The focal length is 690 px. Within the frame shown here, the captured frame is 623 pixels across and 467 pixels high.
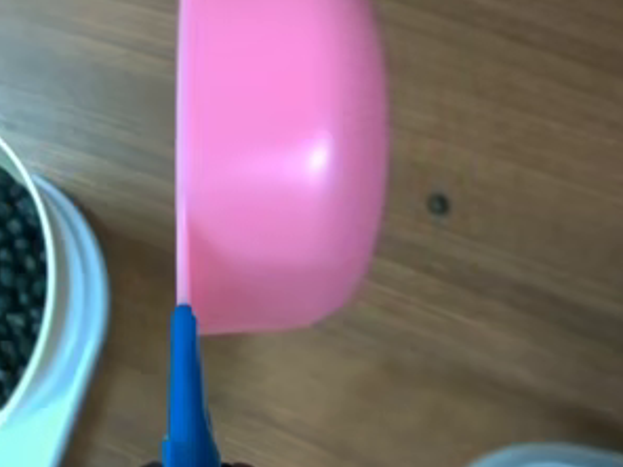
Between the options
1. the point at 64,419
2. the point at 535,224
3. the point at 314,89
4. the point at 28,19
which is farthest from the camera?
the point at 28,19

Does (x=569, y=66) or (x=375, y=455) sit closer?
(x=375, y=455)

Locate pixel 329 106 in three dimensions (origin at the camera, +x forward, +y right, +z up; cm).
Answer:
(11.9, 0.3, 2.2)

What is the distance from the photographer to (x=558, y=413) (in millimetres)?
345

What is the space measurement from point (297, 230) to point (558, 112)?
284mm

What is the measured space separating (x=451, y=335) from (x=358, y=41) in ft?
0.812

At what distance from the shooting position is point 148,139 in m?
0.370

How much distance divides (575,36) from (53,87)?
281 millimetres

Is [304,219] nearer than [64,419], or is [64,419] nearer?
[304,219]

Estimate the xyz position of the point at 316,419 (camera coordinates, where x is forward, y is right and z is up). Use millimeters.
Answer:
(346, 2, -94)

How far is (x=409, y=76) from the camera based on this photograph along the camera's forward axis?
0.372m

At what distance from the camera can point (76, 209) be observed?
364 millimetres

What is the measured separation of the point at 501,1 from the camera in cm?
37.8

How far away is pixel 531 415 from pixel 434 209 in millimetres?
110

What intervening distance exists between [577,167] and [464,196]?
0.056 metres

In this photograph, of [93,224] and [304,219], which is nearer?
[304,219]

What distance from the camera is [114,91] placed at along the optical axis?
0.375 m

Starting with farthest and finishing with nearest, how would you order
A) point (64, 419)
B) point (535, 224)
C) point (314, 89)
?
point (535, 224) > point (64, 419) > point (314, 89)

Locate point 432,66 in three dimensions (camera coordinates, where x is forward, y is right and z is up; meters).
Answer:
(0.373, 0.061, 0.087)

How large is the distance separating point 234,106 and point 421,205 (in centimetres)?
25.5

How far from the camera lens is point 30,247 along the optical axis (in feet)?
0.999

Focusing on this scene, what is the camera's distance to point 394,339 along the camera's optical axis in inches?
13.83

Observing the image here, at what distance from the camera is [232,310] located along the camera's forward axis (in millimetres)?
125
